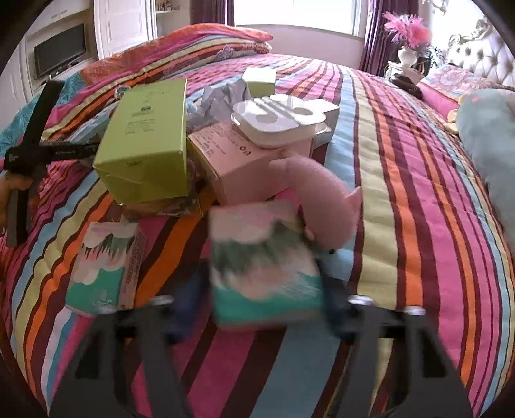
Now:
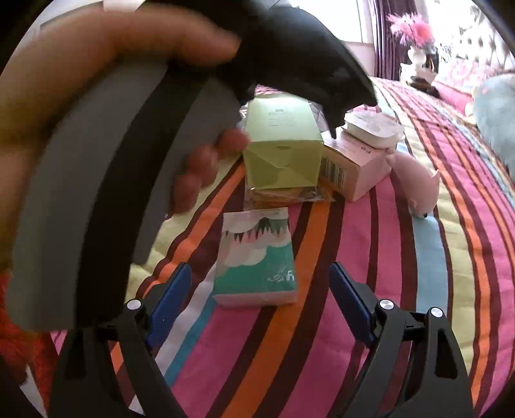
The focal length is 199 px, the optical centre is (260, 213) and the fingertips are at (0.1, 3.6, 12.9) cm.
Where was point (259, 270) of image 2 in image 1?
[89, 292]
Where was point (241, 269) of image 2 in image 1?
[80, 287]
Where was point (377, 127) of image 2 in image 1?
[274, 117]
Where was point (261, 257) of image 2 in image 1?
[93, 279]
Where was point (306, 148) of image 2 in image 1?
[158, 161]
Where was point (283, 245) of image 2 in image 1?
[114, 270]
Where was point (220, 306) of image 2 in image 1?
[79, 315]
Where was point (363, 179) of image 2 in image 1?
[235, 189]
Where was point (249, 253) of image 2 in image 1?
[88, 272]
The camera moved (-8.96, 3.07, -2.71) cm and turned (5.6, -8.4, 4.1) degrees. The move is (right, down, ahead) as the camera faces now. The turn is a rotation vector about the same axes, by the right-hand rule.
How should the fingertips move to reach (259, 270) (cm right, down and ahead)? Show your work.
In image 1: (89, 292)
Lens distortion: too large to triangulate
Estimated depth ≈ 12.5 cm
Right of the camera = (x − centre x) × depth / focal length = (259 − 260) × 12.5 / 199 = -0.1 cm
Down from the camera = (y − centre y) × depth / focal length = (270 − 213) × 12.5 / 199 = 3.6 cm
Offset = (right, down, depth) − fingertips = (-0.1, 3.6, 12.5) − (0.1, 3.6, 12.9) = (-0.2, 0.0, -0.4) cm
If I closed now, would that point be between the fingertips? yes
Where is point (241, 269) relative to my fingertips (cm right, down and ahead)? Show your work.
In image 1: (80, 287)
Lens distortion: too large to triangulate
Estimated depth ≈ 12.6 cm
Right of the camera ≈ -1.2 cm
Down from the camera ≈ 3.7 cm
Offset = (right, down, depth) − fingertips = (-1.2, 3.7, 12.6) − (0.1, 3.6, 12.9) = (-1.3, 0.1, -0.3) cm
If I closed now, would that point be between the fingertips? yes
